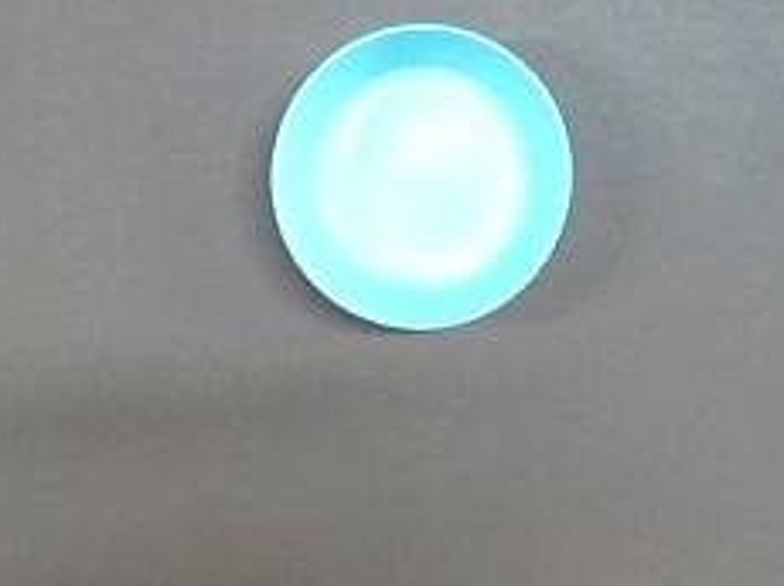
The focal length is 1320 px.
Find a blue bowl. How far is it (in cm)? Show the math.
Position in the image: (420, 182)
Endpoints: (420, 25), (420, 332)
Span in pixels = 332 - 25 = 307 px
Real span ≈ 12.3 cm
Depth = focal length × real span / span in pixels = 1320 × 12.3 / 307 = 52.9 cm
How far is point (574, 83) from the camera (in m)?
0.56
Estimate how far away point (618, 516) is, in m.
0.60
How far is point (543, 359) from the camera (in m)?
0.58
